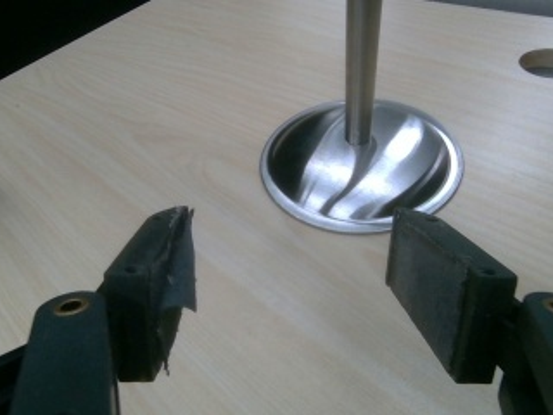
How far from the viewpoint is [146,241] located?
0.079 meters

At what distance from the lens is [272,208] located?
0.273 meters

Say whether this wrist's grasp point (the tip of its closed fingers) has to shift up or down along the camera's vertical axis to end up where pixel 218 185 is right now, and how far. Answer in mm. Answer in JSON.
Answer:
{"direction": "up", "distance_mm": 26}

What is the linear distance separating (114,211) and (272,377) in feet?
0.586

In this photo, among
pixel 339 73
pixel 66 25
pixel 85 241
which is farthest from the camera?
pixel 66 25

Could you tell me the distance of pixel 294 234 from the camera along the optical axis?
25.5 centimetres

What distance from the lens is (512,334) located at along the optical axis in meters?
0.069

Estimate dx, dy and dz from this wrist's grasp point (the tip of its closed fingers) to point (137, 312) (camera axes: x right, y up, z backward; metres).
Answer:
(-0.028, -0.011, 0.045)

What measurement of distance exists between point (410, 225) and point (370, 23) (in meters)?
0.164

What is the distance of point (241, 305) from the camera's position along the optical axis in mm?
227

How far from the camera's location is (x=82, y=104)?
0.403 meters

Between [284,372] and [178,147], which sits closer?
[284,372]

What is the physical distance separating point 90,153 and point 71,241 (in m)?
0.104

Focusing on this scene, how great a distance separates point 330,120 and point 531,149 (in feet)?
0.480

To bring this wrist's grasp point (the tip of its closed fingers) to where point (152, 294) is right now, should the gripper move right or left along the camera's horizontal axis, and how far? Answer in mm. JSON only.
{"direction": "left", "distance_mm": 25}

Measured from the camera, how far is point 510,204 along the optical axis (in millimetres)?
250

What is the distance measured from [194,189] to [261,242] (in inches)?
3.09

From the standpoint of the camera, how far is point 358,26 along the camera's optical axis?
0.215 m

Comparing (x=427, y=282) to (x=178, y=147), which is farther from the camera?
(x=178, y=147)

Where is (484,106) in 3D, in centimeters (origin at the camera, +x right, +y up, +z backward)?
(17.0, 8.3, -31.6)

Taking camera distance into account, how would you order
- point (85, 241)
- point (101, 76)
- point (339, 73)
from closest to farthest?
point (85, 241)
point (339, 73)
point (101, 76)

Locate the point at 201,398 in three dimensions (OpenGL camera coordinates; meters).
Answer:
(-0.040, -0.101, -0.196)

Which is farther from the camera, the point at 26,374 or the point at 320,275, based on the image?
the point at 320,275

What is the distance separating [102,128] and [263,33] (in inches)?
8.59

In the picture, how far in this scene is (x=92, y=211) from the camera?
0.963ft

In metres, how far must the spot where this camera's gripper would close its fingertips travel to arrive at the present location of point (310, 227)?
0.146

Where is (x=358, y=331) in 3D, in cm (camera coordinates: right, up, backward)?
(4.5, -6.8, -20.9)
